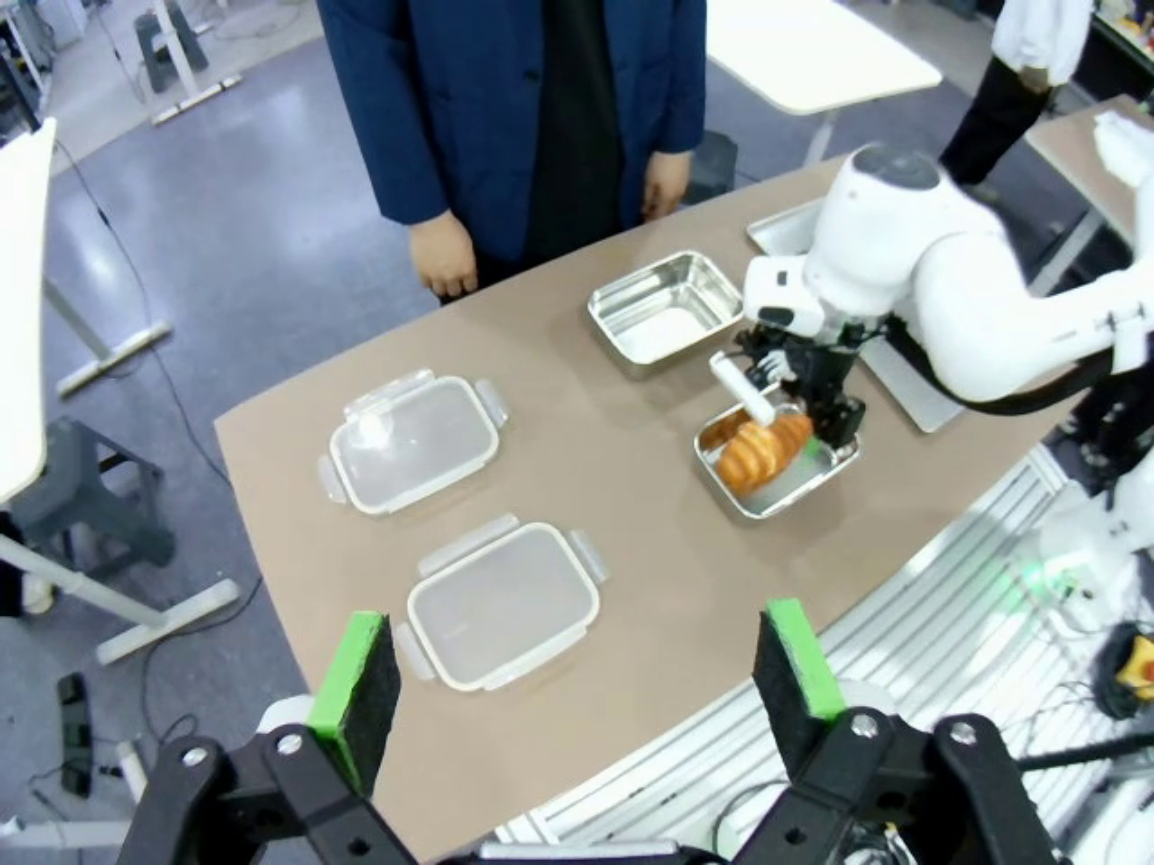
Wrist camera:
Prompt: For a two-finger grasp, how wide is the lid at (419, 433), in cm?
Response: 19.0

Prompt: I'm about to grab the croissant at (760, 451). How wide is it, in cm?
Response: 7.4

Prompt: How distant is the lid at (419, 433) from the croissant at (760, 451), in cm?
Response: 39.8

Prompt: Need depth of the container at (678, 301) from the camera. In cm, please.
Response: 87.4

